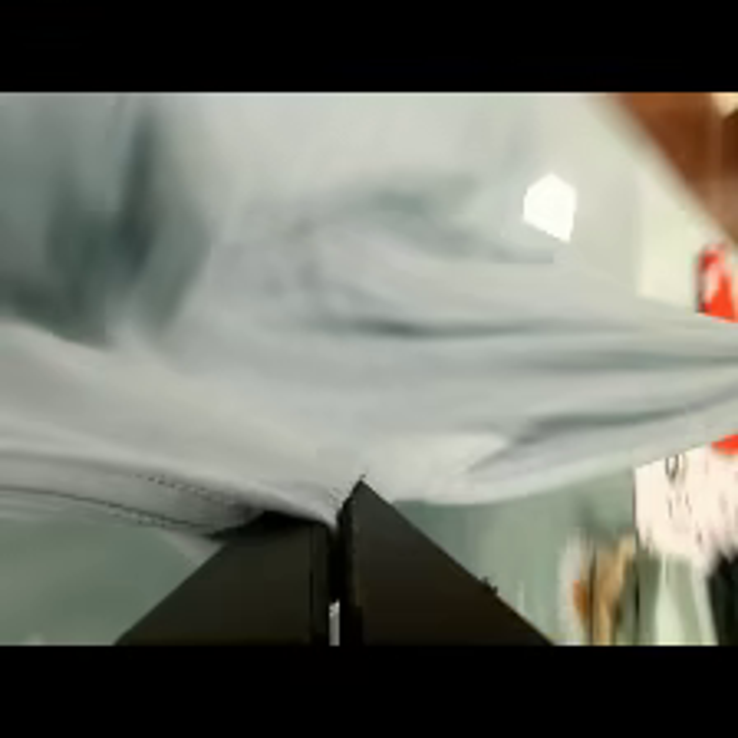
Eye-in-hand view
What's the camera depth reading for pixel x=110, y=604 (centimeters)? Digits only. -> 38
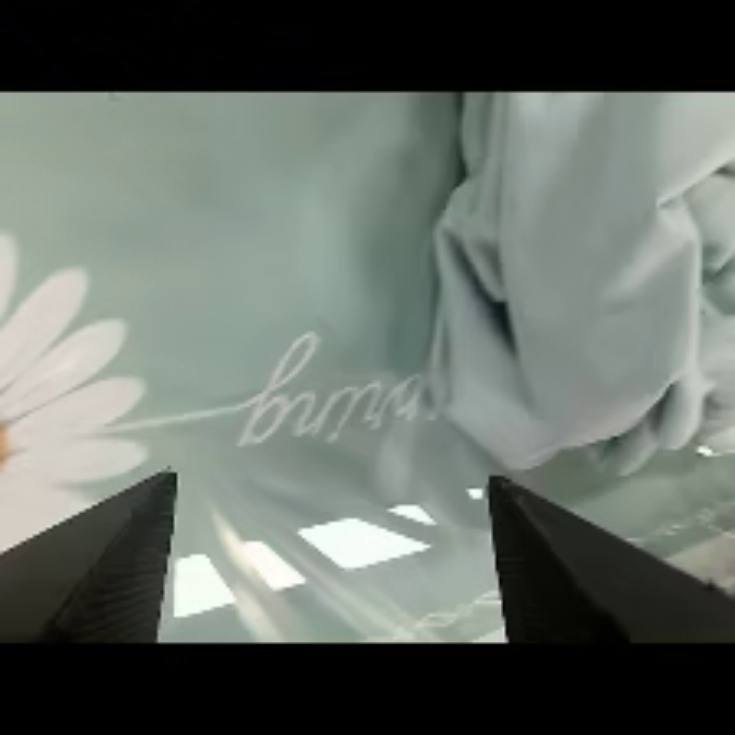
What's the camera depth reading for pixel x=336, y=575 (centimeters)? Digits only. -> 31
